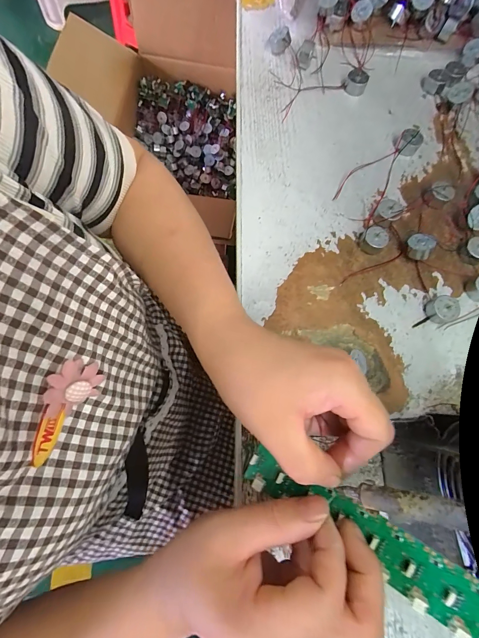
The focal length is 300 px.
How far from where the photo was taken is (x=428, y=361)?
0.265 m

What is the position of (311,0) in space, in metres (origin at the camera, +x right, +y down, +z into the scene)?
(0.082, -0.363, 0.342)

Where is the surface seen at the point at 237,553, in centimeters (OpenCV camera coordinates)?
(-0.1, 12.3, 15.7)

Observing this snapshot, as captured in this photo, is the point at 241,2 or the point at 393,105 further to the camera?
the point at 241,2

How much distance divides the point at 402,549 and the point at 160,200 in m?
0.292

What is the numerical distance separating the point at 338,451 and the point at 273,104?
36.0 cm

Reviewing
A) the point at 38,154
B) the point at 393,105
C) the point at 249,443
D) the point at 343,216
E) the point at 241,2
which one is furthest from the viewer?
the point at 241,2

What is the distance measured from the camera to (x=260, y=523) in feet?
0.535

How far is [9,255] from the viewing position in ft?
0.488

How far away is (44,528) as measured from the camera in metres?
0.173

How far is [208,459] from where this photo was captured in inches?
16.80

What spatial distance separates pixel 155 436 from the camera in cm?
35.2

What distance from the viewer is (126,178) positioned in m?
0.249

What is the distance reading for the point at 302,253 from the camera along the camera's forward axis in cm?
29.2

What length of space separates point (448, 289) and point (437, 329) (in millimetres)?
43

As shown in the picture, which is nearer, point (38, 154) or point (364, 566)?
point (364, 566)

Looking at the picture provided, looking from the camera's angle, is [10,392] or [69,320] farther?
[69,320]

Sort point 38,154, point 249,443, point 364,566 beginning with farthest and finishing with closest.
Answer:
point 249,443
point 38,154
point 364,566

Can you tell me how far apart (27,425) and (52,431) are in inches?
0.66

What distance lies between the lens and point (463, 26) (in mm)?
361

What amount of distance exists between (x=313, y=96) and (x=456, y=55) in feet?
0.572

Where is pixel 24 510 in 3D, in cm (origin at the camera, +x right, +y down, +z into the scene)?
(-11.9, 10.6, 16.6)

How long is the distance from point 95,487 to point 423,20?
0.579m
